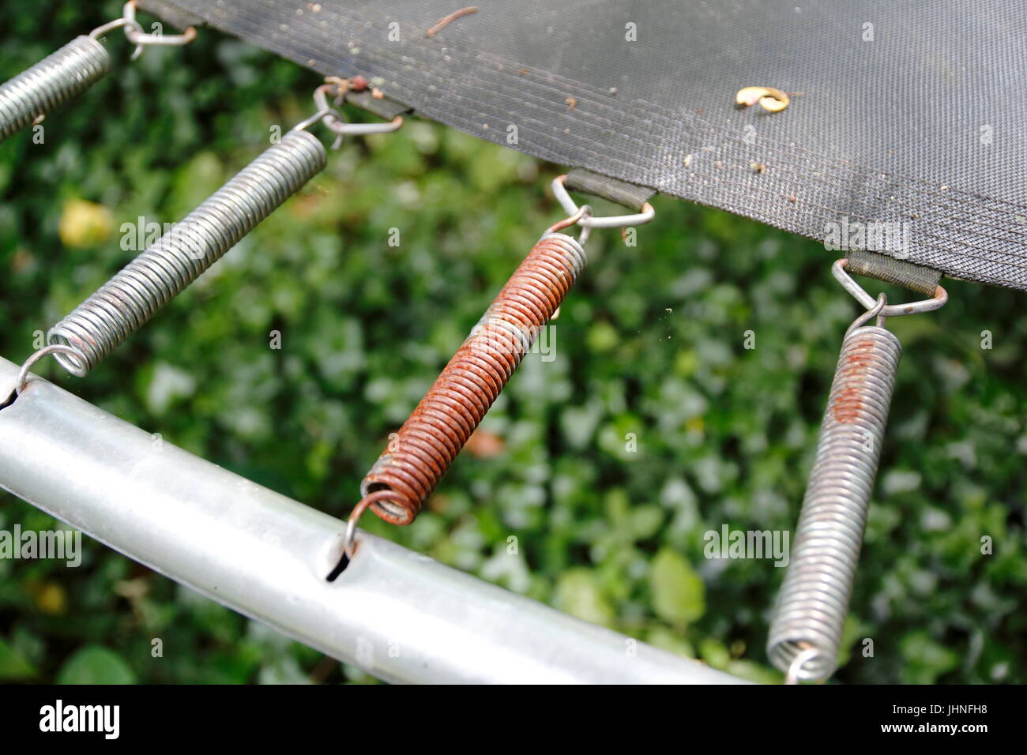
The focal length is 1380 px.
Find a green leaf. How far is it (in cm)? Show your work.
Pixel: (95, 668)
Edge pixels: (61, 666), (134, 673)
Size in pixels = sqrt((134 - 61)**2 + (673 - 666)**2) = 73 px
True size ~ 4.2 cm
Depth = focal length * true size / size in pixels = 1380 * 4.2 / 73 = 79.4 cm
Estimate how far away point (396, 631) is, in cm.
47.3
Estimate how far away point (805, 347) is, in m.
0.934
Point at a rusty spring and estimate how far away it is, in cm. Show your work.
Pixel: (835, 508)
Edge pixels: (798, 677), (878, 307)
Size in pixels = sqrt((878 - 798)**2 + (677 - 307)**2) = 379 px
True size ~ 13.5 cm
Depth = focal length * true size / size in pixels = 1380 * 13.5 / 379 = 49.2 cm
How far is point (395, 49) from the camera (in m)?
0.631
